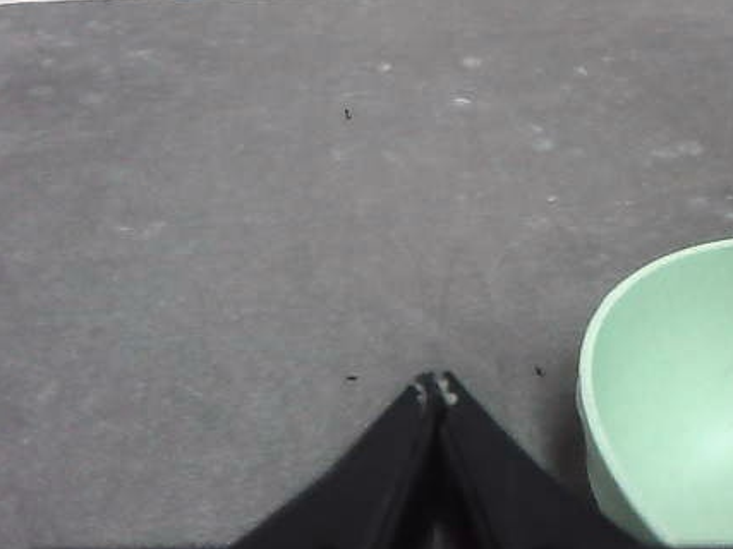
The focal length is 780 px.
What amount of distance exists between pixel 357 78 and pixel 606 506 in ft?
1.38

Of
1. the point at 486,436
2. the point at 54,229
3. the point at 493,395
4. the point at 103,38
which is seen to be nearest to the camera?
the point at 486,436

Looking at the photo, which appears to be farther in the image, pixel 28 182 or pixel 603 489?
pixel 28 182

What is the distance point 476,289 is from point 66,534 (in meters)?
0.18

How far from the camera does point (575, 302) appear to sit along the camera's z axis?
33.5 cm

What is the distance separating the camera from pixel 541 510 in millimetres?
86

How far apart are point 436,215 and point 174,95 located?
0.24 meters

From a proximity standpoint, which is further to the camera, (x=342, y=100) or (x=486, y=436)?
(x=342, y=100)

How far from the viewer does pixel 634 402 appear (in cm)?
22.9

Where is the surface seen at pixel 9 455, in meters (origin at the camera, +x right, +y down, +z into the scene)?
(-0.125, 0.063, 0.291)

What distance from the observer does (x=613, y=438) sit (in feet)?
0.70

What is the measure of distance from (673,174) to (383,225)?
0.544 ft

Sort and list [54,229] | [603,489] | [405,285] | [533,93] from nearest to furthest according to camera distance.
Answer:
[603,489] < [405,285] < [54,229] < [533,93]

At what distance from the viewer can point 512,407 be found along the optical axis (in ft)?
0.95

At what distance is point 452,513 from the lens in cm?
10.5

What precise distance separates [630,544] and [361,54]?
54.8cm

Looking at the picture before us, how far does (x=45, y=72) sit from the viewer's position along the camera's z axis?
1.923 feet

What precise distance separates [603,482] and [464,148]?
0.30 meters

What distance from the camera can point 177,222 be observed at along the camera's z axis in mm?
408

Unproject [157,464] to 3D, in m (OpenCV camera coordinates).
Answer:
(-0.072, 0.065, 0.282)

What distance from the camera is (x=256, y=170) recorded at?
1.472ft

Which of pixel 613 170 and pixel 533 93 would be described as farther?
pixel 533 93

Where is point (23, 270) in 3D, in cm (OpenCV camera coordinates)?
(-15.9, -0.2, 38.2)
